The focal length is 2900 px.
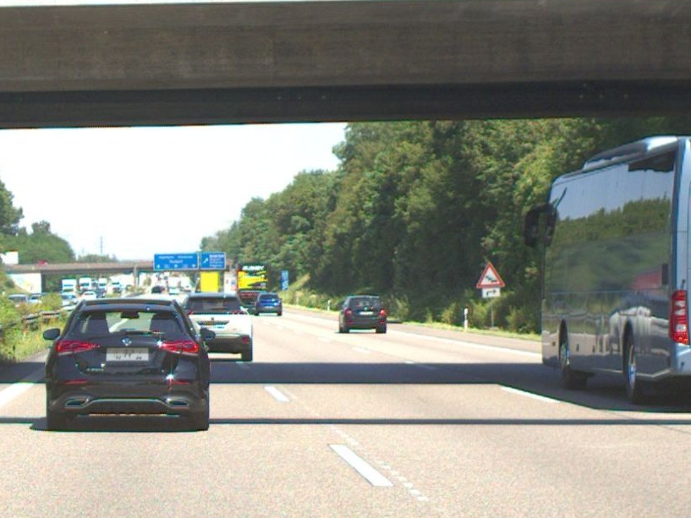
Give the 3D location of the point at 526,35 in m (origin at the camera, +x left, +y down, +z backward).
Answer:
(-3.01, -3.70, -48.73)

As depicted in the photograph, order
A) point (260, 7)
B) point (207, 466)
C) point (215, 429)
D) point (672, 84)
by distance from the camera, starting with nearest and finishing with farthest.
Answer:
point (207, 466) → point (215, 429) → point (260, 7) → point (672, 84)

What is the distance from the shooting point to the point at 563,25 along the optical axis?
4872 cm

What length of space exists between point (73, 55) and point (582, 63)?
8.52 m

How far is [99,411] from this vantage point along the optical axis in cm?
2913

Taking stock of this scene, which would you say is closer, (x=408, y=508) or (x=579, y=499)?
(x=408, y=508)

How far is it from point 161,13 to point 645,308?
10664mm

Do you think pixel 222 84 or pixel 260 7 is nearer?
pixel 260 7

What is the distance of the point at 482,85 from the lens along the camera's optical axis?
56.7 meters

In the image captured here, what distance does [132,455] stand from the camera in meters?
26.5

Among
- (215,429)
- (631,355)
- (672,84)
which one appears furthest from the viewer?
(672,84)

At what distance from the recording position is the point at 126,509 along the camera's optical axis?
1983cm

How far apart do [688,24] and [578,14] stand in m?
1.94

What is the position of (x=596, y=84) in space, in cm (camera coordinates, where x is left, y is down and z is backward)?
(-488, -338, -5685)

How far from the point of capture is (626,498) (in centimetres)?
2130

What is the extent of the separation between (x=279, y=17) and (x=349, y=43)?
1.36m

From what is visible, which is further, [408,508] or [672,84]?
[672,84]

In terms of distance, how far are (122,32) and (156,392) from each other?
2012cm

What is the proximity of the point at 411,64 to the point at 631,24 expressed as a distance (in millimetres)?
3708

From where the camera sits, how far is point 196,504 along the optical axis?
20369mm

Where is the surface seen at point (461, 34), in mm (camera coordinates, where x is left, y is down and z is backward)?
(-1926, -3730, -48674)

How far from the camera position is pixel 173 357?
29.1 meters

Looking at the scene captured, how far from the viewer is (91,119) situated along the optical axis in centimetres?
5665
